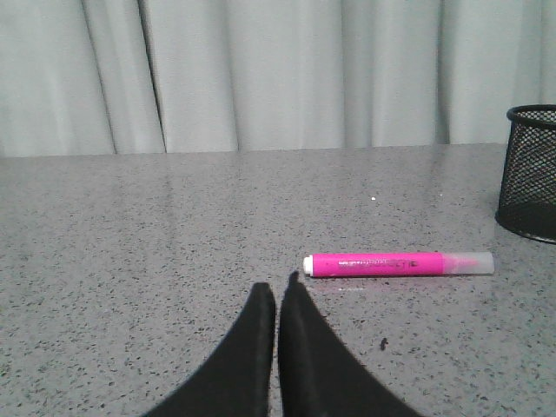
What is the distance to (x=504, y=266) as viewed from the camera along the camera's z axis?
0.317m

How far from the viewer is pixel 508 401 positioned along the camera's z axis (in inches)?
8.07

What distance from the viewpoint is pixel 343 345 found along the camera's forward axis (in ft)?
0.271

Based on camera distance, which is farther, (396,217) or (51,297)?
(396,217)

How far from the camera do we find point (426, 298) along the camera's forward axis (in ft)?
0.928

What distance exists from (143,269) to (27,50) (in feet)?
1.372

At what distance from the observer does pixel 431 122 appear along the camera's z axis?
2.093 feet

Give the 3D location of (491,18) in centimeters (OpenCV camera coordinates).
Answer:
(28.1, -22.8, 57.1)

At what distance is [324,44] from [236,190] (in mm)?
246

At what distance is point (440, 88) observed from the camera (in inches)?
24.94

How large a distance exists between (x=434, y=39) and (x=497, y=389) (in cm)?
50.9

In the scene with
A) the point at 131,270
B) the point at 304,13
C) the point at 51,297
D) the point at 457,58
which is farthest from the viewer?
the point at 457,58

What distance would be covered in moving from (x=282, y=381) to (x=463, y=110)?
609 mm

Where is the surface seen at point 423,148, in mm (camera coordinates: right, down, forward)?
(208, -61, 616)

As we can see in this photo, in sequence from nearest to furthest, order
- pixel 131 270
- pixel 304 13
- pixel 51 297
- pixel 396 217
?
pixel 51 297, pixel 131 270, pixel 396 217, pixel 304 13

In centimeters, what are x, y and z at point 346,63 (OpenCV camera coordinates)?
(9.6, -18.1, 61.0)

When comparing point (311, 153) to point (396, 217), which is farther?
point (311, 153)

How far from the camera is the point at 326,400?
64 millimetres

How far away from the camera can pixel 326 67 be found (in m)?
0.592

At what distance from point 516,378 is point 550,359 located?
0.027 m

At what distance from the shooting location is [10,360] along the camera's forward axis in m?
0.242

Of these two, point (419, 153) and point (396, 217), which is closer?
point (396, 217)

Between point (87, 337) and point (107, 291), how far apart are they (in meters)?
0.048
